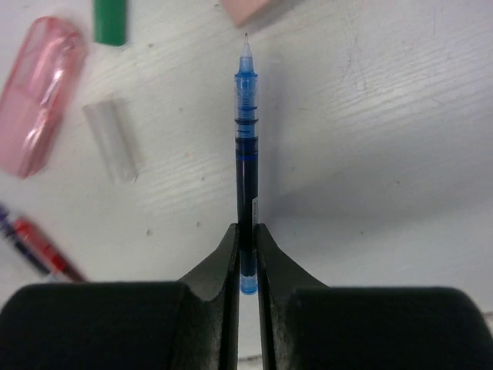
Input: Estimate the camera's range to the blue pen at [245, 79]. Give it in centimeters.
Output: 11 centimeters or so.
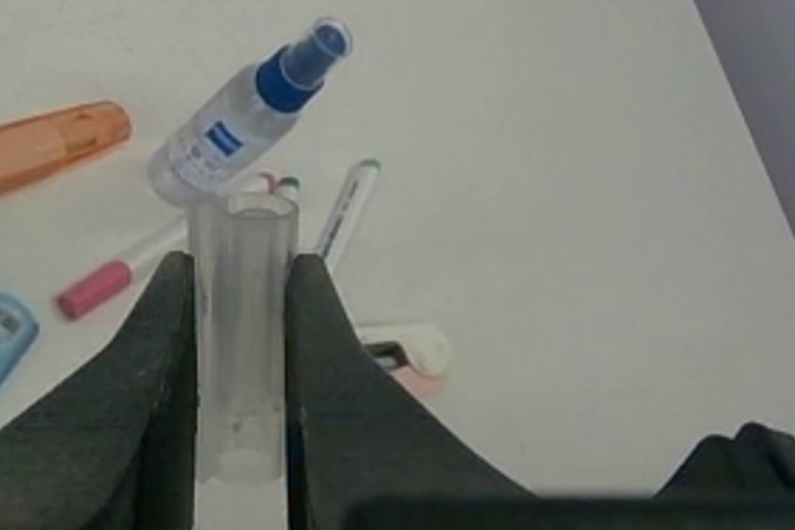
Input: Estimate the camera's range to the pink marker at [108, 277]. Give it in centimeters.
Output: 45 centimeters or so.
